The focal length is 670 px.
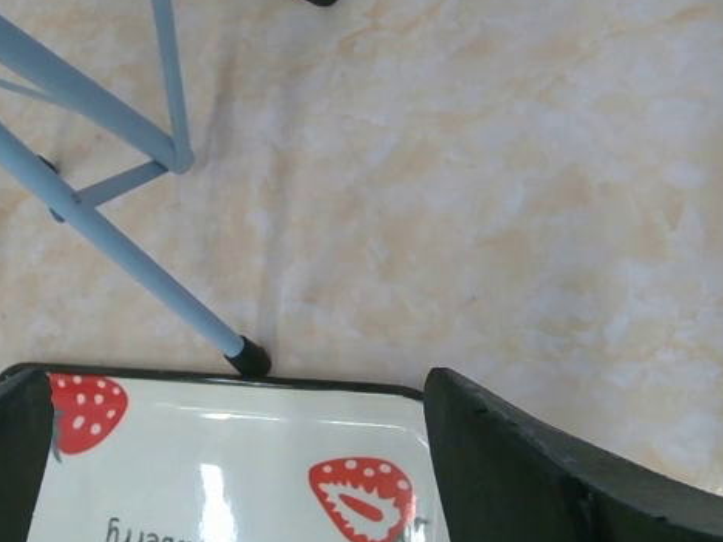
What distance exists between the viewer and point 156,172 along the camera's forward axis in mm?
408

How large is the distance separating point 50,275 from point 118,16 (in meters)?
0.217

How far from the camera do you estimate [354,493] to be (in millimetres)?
353

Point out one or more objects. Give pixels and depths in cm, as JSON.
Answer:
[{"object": "tray", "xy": [281, 450], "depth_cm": 37.3}]

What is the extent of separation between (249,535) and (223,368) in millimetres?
99

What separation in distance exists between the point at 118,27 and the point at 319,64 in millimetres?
195

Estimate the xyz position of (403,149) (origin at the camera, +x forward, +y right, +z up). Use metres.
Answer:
(0.399, 0.023, 0.071)

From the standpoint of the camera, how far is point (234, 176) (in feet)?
1.432

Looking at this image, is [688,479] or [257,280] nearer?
[688,479]

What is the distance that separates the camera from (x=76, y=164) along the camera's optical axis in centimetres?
49.3

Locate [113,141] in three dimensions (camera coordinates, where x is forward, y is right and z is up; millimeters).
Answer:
(484, -187, 98)

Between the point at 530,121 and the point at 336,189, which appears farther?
the point at 336,189

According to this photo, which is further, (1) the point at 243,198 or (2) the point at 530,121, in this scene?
(1) the point at 243,198

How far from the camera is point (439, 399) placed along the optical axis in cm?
14.3

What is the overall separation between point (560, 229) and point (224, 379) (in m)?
0.201

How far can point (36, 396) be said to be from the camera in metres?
0.125

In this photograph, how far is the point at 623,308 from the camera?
337 millimetres

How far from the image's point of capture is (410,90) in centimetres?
40.7
